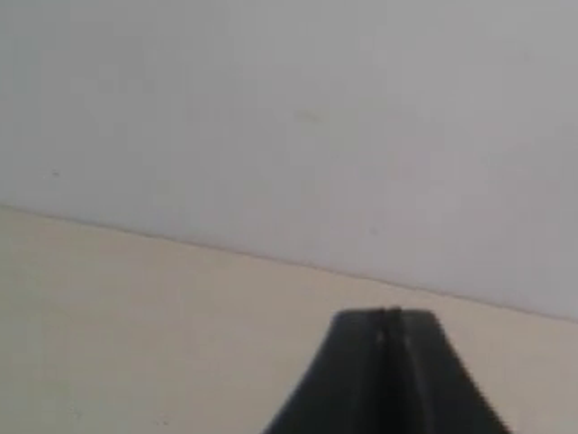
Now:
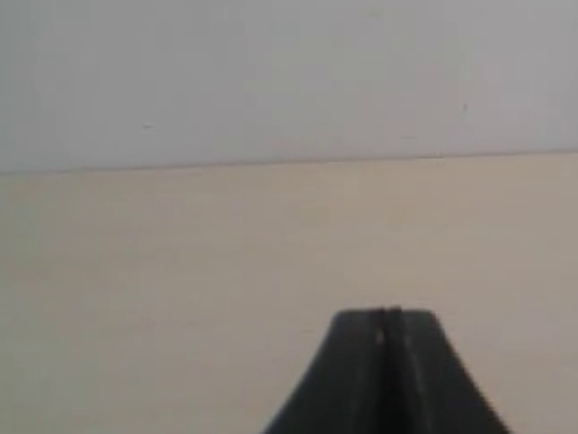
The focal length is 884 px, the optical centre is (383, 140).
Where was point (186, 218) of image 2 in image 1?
[71, 277]
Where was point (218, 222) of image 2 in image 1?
[104, 289]
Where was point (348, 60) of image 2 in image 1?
[274, 159]
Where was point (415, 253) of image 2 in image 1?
[293, 367]
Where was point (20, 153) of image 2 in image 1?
out of view
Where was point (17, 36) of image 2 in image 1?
out of view
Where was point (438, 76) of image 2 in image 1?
[356, 196]
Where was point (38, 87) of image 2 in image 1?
out of view
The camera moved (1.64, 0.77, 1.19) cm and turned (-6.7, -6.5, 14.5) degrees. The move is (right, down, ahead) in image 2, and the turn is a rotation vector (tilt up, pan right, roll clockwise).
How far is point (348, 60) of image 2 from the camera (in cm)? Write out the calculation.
In image 1: (274, 159)
Lens distortion: small
Without the rotation = (274, 159) rotated by (6.7, 6.5, -14.5) degrees = (369, 71)
Shift in x = 369 - 348 = 21 px
Pixels from centre = 369 - 383 = -14 px
Depth = (focal length * move right - pixels from centre * move ahead) / shift = (884 * 1.64 - (-14) * 1.19) / 21 = (1449.76 - (-16.66)) / 21 = 1466.42 / 21 = 69.8 cm
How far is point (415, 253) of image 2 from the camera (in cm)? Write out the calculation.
In image 1: (293, 367)
Lens distortion: small
Without the rotation = (293, 367) rotated by (6.7, 6.5, -14.5) degrees = (439, 263)
Shift in x = 439 - 415 = 24 px
Pixels from centre = 439 - 383 = 56 px
Depth = (focal length * move right - pixels from centre * move ahead) / shift = (884 * 1.64 - 56 * 1.19) / 24 = (1449.76 - 66.64) / 24 = 1383.12 / 24 = 57.6 cm
